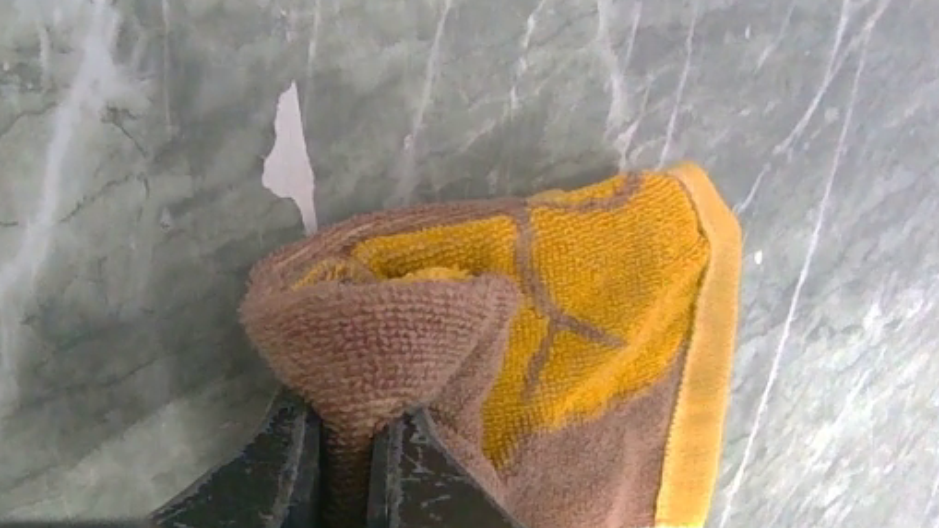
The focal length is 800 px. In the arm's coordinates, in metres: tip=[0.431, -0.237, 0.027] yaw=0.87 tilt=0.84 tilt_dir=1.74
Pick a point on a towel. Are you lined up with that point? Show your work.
Towel: pixel (526, 314)
Spot straight below the gripper: (306, 350)
Offset right in the picture ≈ 0.041 m
Offset up in the picture ≈ 0.006 m
Picture right, in the arm's axes = (cos(yaw), sin(yaw)) = (cos(0.87), sin(0.87)) = (0.645, 0.764)
Picture up, in the arm's axes = (-sin(yaw), cos(yaw)) = (-0.764, 0.645)
Move = offset right × picture right + offset up × picture up = 0.041 × (0.645, 0.764) + 0.006 × (-0.764, 0.645) = (0.022, 0.035) m
Target = tip + move = (0.431, -0.237) + (0.022, 0.035) = (0.453, -0.202) m
Length of the move = √(0.022² + 0.035²) = 0.041 m
Lined up (within 0.02 m)? 0.041 ≥ 0.02, so no
